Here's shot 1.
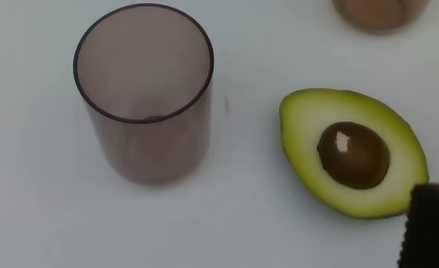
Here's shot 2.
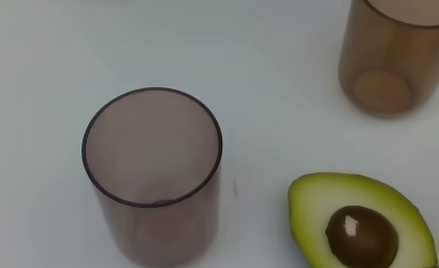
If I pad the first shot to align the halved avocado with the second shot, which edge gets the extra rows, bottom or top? top
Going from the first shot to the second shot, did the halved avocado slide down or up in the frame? down
